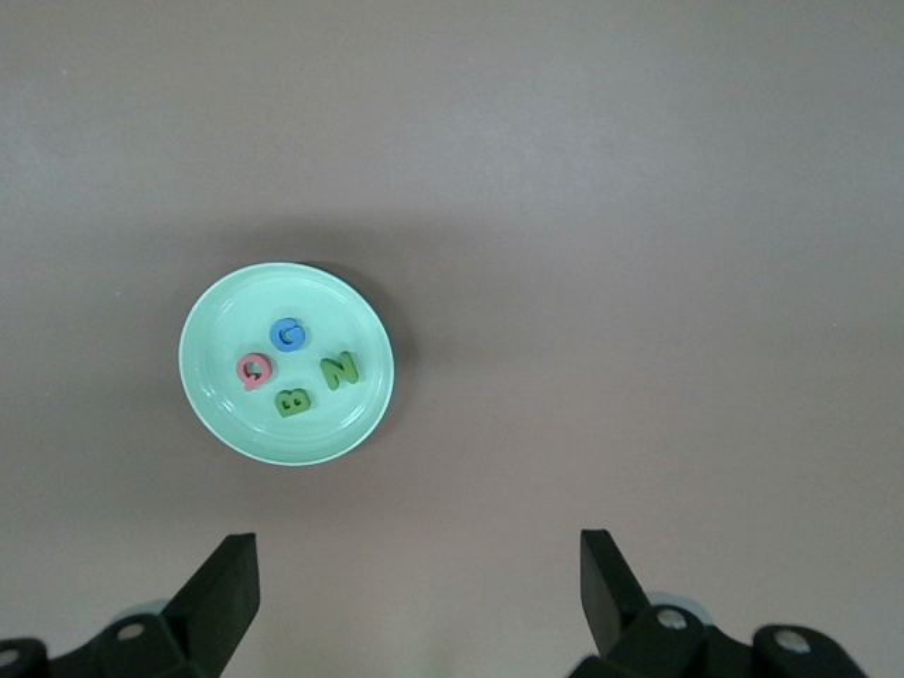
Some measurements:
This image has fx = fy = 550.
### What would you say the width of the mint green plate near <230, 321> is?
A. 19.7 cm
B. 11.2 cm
A

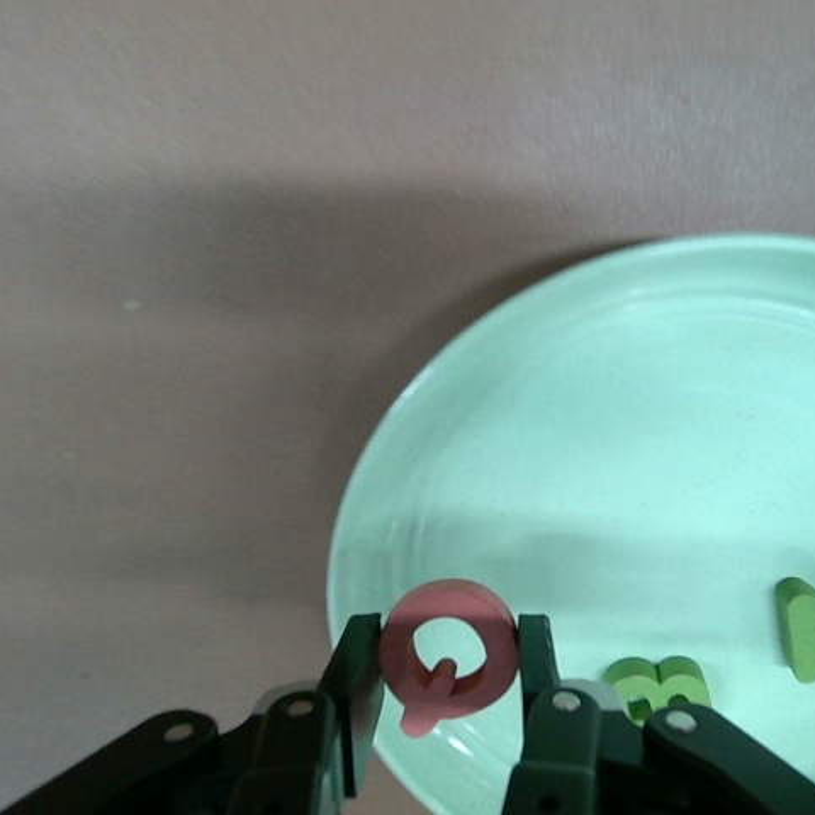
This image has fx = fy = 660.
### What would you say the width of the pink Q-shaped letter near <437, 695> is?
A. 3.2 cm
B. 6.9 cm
A

